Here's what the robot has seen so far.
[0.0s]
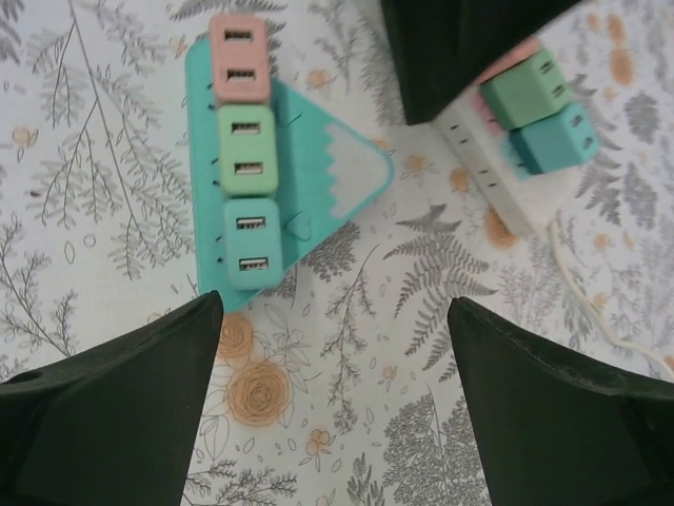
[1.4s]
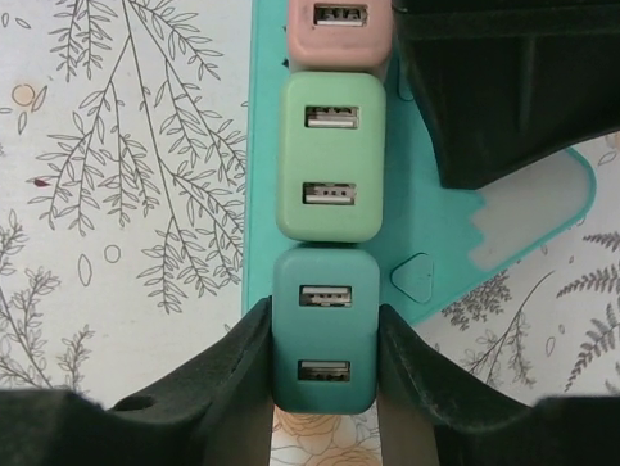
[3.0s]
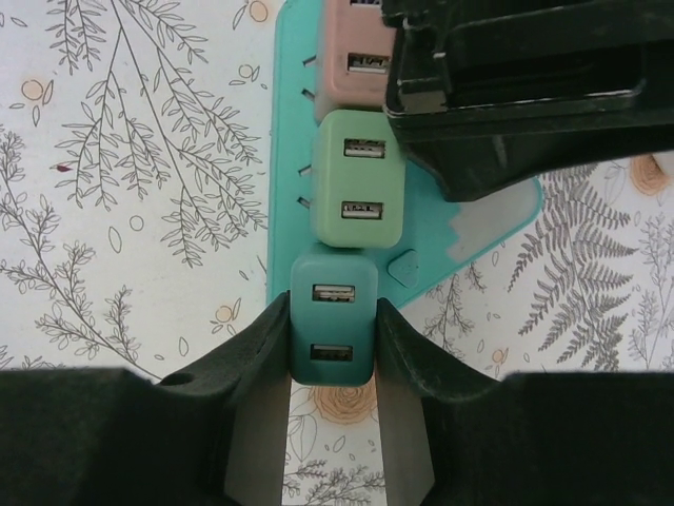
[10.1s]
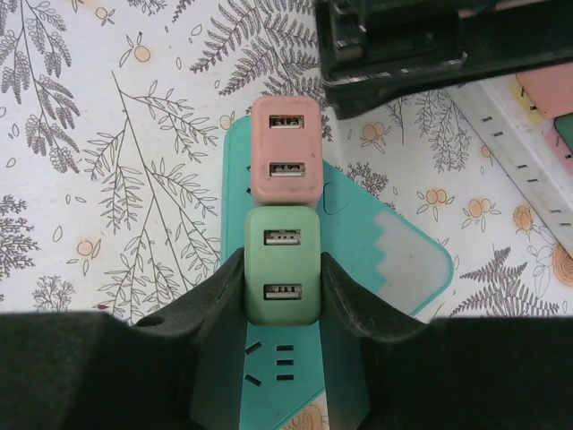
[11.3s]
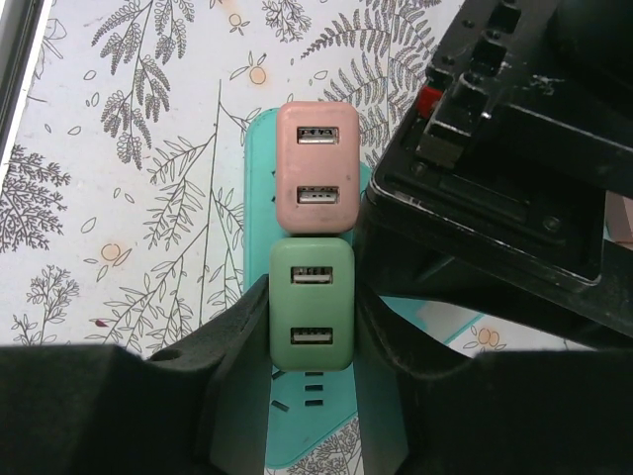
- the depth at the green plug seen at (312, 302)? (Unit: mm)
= 115
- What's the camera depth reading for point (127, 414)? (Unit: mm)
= 33
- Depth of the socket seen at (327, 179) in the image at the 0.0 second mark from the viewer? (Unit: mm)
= 237
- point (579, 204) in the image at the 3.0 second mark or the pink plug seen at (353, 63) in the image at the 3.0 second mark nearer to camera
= pink plug seen at (353, 63) in the image at the 3.0 second mark
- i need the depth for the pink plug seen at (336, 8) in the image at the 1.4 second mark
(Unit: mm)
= 122
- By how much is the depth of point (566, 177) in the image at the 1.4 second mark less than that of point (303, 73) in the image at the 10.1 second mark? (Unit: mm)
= 55
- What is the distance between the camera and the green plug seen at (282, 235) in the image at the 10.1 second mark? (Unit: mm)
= 123
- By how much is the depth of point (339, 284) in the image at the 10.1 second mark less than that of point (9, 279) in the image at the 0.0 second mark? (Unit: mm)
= 105
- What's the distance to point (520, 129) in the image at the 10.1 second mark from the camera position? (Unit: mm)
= 224
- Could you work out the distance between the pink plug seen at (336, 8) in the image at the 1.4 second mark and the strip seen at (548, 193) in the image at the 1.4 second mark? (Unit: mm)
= 90
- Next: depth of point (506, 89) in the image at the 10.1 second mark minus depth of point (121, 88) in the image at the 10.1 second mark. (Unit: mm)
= 35
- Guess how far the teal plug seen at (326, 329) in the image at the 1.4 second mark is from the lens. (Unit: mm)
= 126
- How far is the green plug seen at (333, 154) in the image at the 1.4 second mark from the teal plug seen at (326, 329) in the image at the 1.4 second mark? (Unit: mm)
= 43
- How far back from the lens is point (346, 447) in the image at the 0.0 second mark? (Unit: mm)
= 280
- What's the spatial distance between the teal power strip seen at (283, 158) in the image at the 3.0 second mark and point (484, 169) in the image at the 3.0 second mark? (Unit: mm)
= 75
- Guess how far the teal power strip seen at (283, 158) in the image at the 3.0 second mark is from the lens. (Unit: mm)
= 161
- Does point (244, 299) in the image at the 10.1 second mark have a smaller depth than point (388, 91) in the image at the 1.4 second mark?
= yep
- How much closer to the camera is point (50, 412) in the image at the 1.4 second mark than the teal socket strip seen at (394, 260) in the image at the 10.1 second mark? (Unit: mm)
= 132
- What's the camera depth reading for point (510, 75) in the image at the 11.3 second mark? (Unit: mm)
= 84
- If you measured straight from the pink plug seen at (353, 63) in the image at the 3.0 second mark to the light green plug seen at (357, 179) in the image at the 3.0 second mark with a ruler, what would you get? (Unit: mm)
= 34
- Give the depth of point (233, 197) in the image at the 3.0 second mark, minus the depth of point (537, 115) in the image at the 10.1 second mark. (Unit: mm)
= -39
